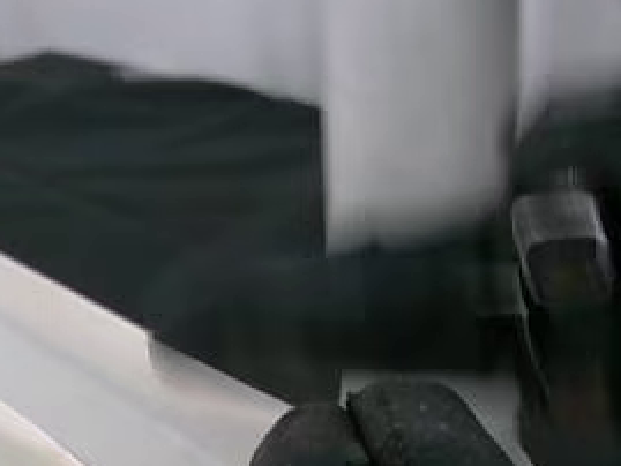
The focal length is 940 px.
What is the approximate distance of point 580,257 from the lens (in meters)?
0.142

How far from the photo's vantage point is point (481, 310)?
6.03 inches

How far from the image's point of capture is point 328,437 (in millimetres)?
82

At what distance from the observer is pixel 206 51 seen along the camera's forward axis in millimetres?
848

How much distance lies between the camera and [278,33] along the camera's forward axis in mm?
790

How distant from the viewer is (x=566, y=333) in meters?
0.146
